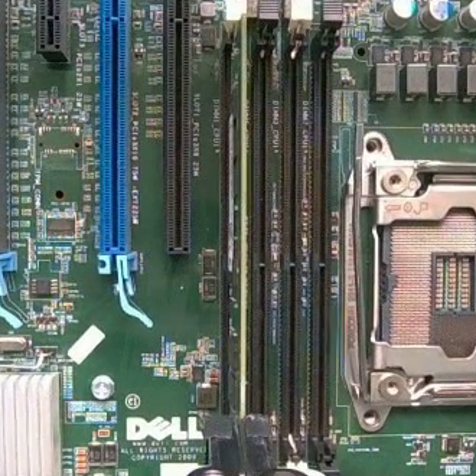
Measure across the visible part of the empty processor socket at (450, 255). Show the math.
Physical size ≈ 8.3 cm
Endpoints: (449, 162), (454, 404)
Size in pixels = √((454 − 449)² + (404 − 162)²) = 242 px
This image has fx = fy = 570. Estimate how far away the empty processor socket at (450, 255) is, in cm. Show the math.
Distance from the camera = focal length × physical size / size in pixels = 570 × 8.3 / 242 = 19.5 cm
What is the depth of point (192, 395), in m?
0.195
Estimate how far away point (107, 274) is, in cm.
19.3
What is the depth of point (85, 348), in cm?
19.3
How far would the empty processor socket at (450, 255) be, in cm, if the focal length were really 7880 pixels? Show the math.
Distance from the camera = focal length × physical size / size in pixels = 7880 × 8.3 / 242 = 270.3 cm
